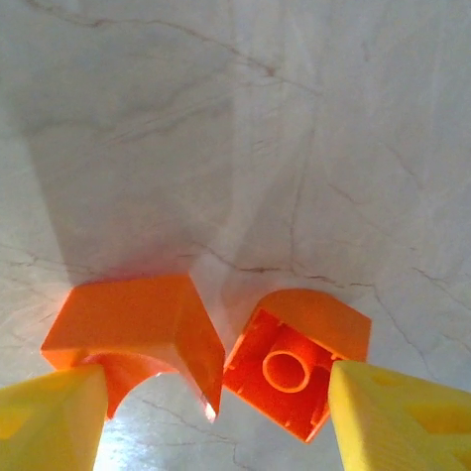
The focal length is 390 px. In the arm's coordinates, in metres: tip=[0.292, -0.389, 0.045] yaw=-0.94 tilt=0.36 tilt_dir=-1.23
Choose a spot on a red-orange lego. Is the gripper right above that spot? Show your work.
Red-orange lego: pixel (141, 327)
Going straight down, the gripper lands at: (215, 378)
Error right in the picture: about -0.016 m
Error up in the picture: about 0.018 m
Picture right, in the arm's axes = (cos(yaw), sin(yaw)) = (cos(-0.94), sin(-0.94)) = (0.590, -0.808)
Picture up, in the arm's axes = (-sin(yaw), cos(yaw)) = (0.808, 0.590)
Move = error right * picture right + error up * picture up = -0.016 * (0.590, -0.808) + 0.018 * (0.808, 0.590) = (0.005, 0.024) m
Target = tip + move = (0.292, -0.389) + (0.005, 0.024) = (0.297, -0.365) m
Length of the move = sqrt(0.005^2 + 0.024^2) = 0.025 m
Lined up (within 0.02 m)? 0.025 >= 0.02, so no
